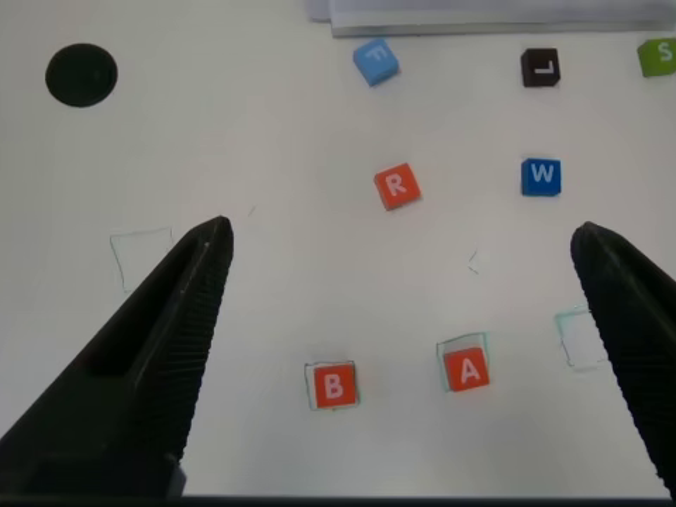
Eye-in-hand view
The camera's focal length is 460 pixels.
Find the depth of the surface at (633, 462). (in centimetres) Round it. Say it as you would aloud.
Thirty-six centimetres
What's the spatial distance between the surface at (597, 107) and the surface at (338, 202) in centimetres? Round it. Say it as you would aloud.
Twenty-six centimetres
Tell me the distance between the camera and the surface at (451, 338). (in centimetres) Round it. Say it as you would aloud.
Thirty-eight centimetres
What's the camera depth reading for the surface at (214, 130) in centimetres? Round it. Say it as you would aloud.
Forty centimetres
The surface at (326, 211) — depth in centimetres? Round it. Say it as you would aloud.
Thirty-nine centimetres
